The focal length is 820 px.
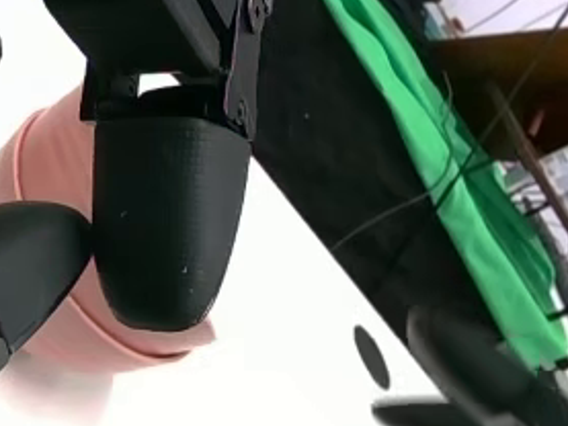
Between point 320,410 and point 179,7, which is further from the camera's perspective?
point 320,410

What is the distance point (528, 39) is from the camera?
3.834ft

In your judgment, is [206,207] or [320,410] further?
[320,410]

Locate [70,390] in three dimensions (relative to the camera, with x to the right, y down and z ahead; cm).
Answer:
(-9.1, 7.5, 34.3)

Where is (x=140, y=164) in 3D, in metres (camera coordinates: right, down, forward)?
(-0.024, -0.008, 0.134)

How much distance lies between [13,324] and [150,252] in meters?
0.027

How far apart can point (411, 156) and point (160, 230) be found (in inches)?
33.61

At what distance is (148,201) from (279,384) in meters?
0.412

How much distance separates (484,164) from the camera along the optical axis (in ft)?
3.797

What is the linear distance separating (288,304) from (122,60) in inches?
19.18

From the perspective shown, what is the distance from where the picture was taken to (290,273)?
2.113ft

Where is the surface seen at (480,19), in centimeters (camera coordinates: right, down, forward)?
(41.4, -41.7, 178.8)

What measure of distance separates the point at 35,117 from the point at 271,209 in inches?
15.58

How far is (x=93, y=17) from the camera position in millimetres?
123

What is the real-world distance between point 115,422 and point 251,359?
6.33 inches

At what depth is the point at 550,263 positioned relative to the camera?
49.58 inches

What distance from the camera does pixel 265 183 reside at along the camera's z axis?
69.7cm

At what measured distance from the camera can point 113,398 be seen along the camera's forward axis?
367 millimetres

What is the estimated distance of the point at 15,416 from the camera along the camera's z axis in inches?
12.01

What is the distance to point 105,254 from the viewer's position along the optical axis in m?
0.138
